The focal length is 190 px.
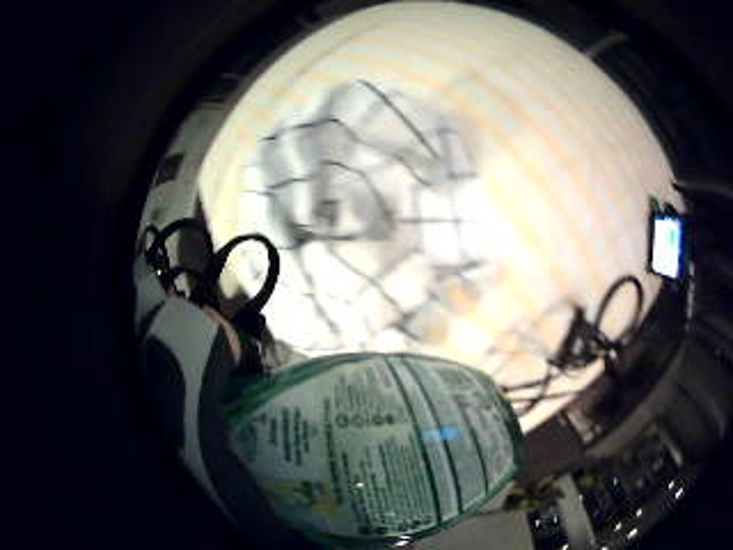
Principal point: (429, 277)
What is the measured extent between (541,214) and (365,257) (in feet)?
0.785

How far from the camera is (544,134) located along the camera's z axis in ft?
0.616

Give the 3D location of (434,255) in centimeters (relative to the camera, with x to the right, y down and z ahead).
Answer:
(0.5, -2.7, 23.0)

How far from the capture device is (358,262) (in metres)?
0.227

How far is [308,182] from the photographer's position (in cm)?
19.4

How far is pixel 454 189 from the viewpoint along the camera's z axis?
0.691ft

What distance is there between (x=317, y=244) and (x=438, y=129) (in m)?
0.219

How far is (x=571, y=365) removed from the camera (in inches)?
9.89

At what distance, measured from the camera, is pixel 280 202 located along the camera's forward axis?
198mm

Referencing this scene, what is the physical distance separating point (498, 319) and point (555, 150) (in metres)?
0.269

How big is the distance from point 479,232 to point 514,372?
0.781ft

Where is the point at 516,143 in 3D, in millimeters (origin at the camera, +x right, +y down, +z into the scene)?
(119, -184, 197)

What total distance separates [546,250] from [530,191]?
0.084 metres

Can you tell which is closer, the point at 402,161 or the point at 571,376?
the point at 402,161

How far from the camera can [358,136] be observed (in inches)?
7.42

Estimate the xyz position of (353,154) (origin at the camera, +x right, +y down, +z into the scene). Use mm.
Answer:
(-97, -157, 195)

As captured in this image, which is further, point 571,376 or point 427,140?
point 571,376

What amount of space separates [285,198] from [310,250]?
9.0 centimetres

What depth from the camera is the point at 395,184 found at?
0.209 meters

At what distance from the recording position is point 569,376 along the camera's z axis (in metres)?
0.276

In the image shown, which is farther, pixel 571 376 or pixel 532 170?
pixel 571 376
